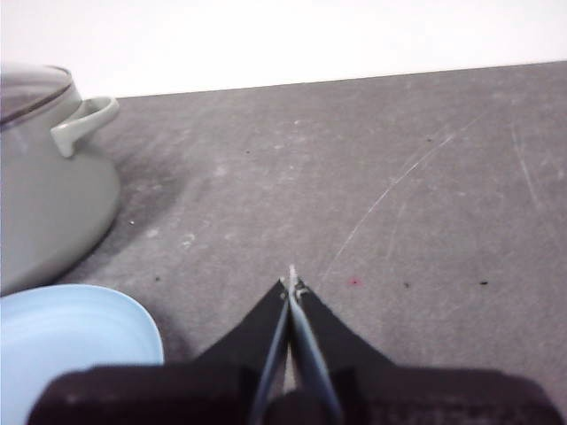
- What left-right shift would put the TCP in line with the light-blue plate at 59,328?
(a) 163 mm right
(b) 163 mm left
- (b)
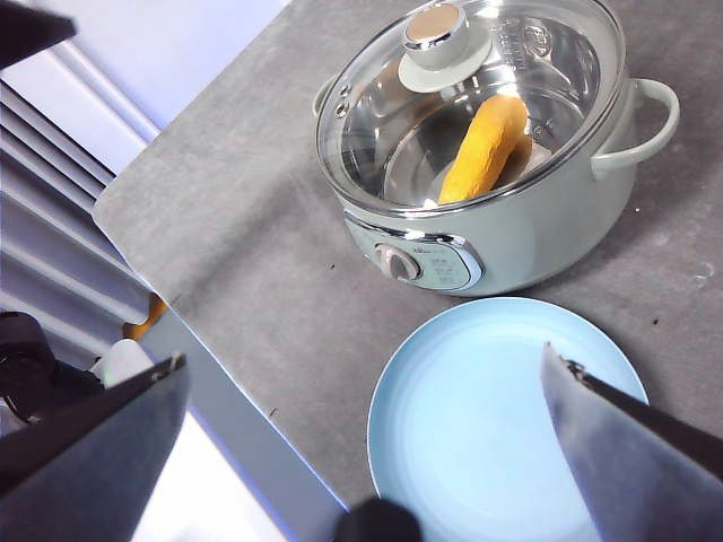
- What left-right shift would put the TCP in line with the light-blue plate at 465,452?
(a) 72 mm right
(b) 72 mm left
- (a)
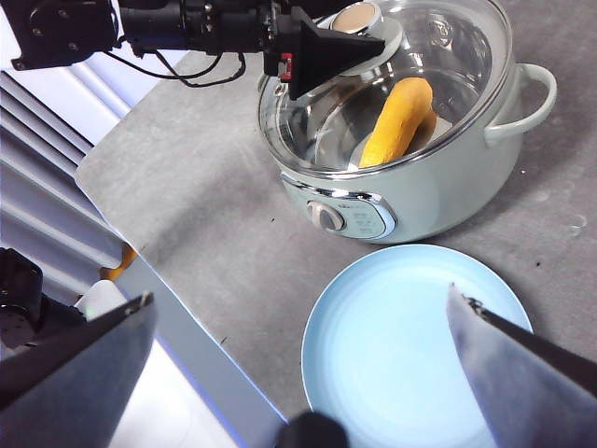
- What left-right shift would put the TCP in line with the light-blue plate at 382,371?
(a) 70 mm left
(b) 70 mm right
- (b)
